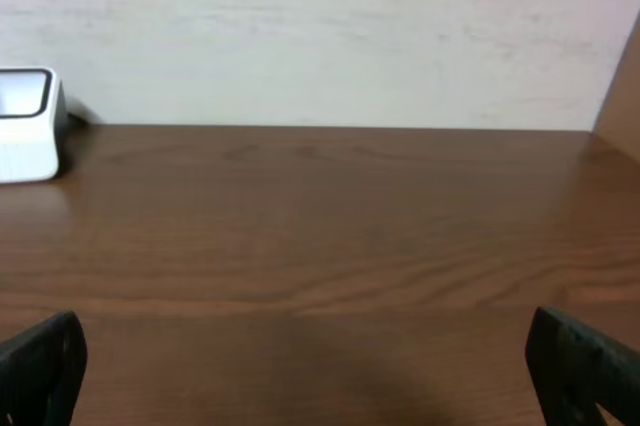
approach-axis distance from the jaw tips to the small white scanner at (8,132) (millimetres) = 332
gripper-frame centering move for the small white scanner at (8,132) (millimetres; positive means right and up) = (-282, -52)
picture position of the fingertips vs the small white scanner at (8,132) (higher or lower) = lower
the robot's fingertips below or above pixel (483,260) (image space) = below
